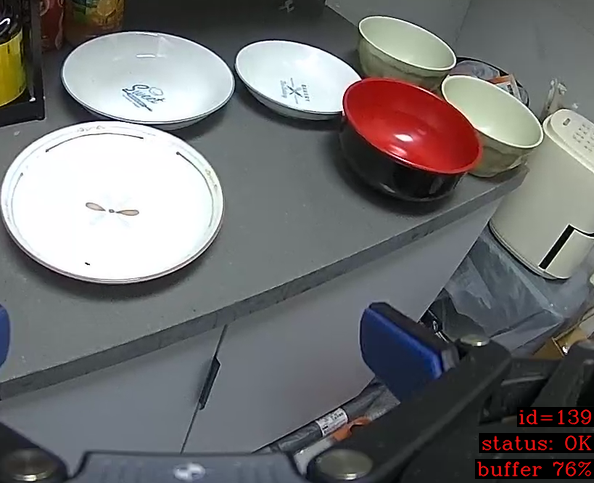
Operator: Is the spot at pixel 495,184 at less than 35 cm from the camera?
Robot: nope
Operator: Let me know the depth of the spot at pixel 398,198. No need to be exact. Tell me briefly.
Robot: Estimated at 60 cm.
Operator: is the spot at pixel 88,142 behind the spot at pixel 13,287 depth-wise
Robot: yep
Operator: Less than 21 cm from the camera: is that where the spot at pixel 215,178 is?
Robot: nope
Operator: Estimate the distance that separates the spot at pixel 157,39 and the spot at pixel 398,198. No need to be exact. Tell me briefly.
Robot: roughly 36 cm
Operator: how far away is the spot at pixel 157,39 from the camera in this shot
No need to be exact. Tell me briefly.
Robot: Approximately 64 cm.
